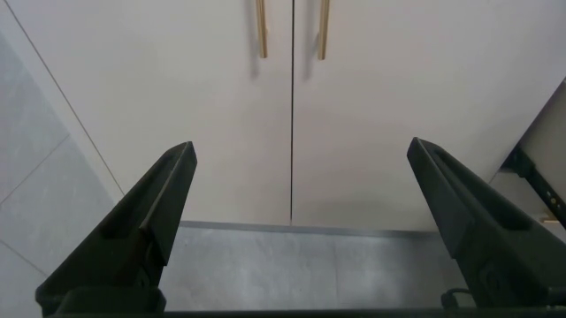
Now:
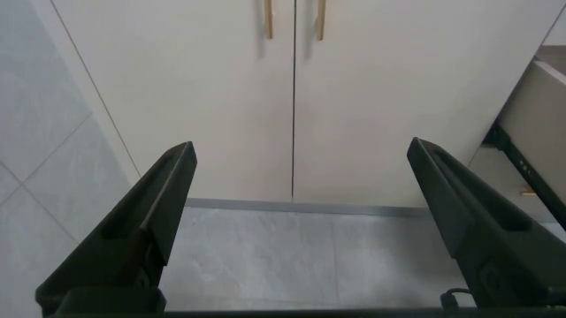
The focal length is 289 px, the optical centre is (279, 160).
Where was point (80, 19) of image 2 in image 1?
[48, 35]
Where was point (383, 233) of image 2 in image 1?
[389, 257]
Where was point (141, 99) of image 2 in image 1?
[123, 120]
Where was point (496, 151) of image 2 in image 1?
[517, 177]
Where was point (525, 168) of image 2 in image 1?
[554, 201]
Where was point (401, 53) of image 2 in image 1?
[414, 73]
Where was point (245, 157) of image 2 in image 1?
[239, 181]
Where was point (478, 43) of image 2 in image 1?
[503, 62]
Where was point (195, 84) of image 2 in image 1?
[181, 105]
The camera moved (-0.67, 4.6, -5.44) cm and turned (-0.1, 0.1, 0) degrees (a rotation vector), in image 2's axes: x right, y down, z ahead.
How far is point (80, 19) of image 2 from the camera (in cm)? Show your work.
Match in image 1: (48, 35)
Lens distortion: small
With the camera's turn undone = (48, 35) rotated by (0.1, -0.1, 0) degrees = (47, 34)
Shift in x = 47 - 80 = -33 px
Pixels from centre = 47 - 279 = -232 px
Depth = (focal length * move right - pixels from centre * move ahead) / shift = (289 * (-0.67) - (-232) * (-5.44)) / (-33) = (-193.63 - 1262.08) / (-33) = -1455.71 / (-33) = 44.1 cm
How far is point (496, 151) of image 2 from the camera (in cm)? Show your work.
Match in image 1: (517, 177)
Lens distortion: too large to triangulate
Depth ≈ 55.9 cm
